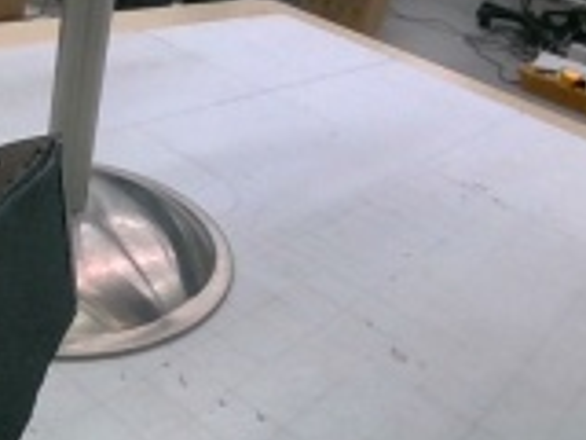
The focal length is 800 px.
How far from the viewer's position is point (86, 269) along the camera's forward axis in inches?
12.59

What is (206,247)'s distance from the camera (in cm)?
35.7

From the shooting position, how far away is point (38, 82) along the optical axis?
0.48 metres

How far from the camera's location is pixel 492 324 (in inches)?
14.32

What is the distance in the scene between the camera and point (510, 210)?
477 millimetres

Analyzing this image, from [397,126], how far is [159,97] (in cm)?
16.8

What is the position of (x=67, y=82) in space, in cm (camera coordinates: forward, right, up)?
(29.7, -8.6, 5.2)

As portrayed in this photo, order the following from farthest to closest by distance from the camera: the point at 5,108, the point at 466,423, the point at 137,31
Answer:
the point at 137,31
the point at 5,108
the point at 466,423

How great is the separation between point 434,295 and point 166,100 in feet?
0.73

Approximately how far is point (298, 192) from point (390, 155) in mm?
99

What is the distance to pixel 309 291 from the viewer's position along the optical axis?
352mm

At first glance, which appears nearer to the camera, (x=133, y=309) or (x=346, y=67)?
(x=133, y=309)

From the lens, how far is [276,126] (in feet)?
1.66

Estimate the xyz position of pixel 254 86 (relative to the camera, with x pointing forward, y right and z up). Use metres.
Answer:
(0.564, -0.028, 0.096)

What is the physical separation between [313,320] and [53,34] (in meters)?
0.34

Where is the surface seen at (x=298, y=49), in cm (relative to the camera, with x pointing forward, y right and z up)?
(66.8, 0.4, 14.6)

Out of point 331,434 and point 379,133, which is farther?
point 379,133

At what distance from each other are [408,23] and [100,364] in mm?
3267

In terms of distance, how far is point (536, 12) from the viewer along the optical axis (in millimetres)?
3734

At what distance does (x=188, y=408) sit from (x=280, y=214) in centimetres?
15.2

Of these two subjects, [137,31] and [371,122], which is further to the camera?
[137,31]

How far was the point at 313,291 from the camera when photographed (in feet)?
1.16

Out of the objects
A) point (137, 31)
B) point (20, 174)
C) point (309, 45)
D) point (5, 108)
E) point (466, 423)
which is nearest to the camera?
point (20, 174)
